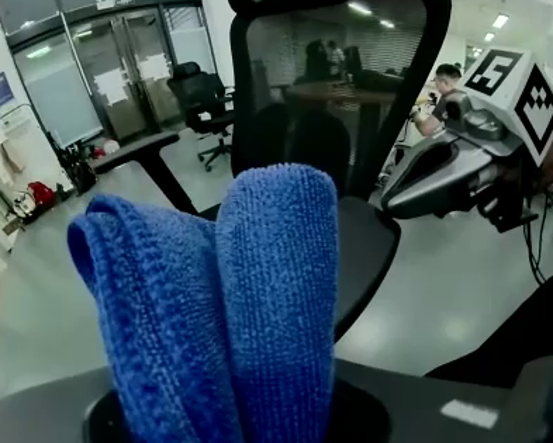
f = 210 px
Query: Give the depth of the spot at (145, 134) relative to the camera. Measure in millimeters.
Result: about 3280 mm
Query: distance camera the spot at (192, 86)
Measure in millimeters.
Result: about 1985 mm
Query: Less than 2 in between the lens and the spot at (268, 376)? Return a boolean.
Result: false
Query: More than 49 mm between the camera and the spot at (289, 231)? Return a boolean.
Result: true
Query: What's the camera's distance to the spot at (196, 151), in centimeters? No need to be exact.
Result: about 266 cm
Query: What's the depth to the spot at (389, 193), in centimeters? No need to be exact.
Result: about 21 cm
